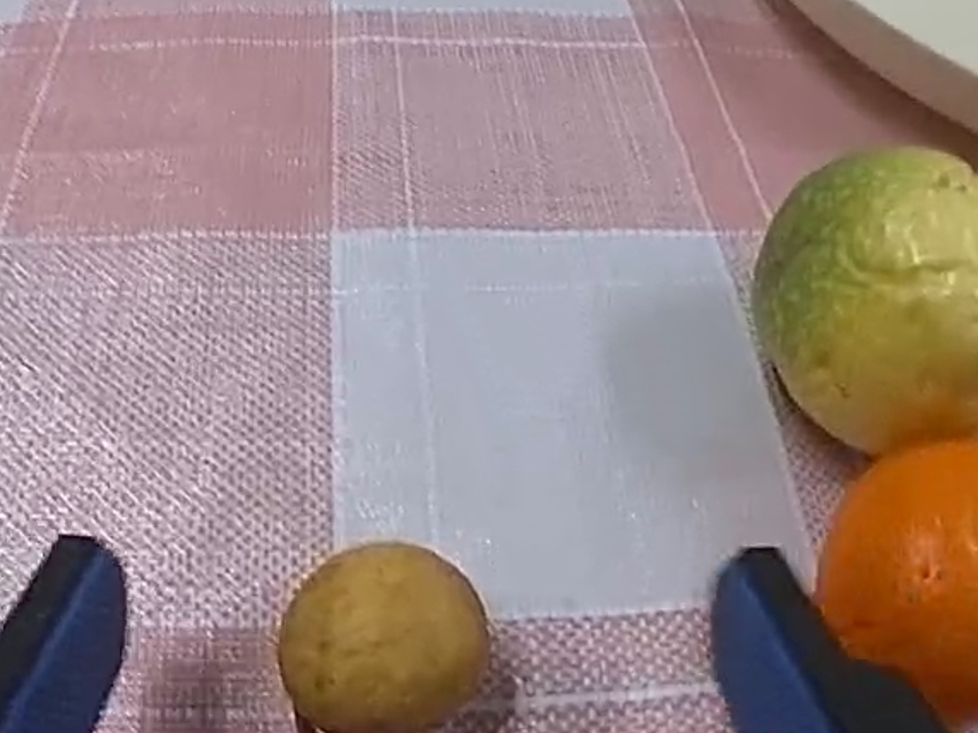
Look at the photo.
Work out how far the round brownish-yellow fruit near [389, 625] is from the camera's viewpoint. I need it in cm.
~11.8 centimeters
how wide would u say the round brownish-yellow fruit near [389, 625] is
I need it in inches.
~1.0 inches
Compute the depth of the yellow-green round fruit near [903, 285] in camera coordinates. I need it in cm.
~13.5 centimeters
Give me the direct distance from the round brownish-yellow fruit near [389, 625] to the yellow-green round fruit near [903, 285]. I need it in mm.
~82 millimeters
